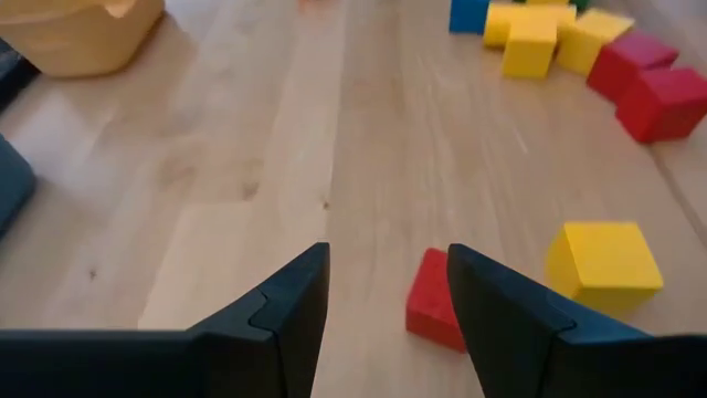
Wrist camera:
### Tallying items from right to left across the image, does the red cube seen at (433,299) get tallied before the yellow cube seen at (604,263)?
[A] no
[B] yes
A

### If the yellow cube seen at (604,263) and the red cube seen at (433,299) swapped places, which one would move rightward in the picture, the yellow cube seen at (604,263) or the red cube seen at (433,299)?
[A] the red cube
[B] the yellow cube
A

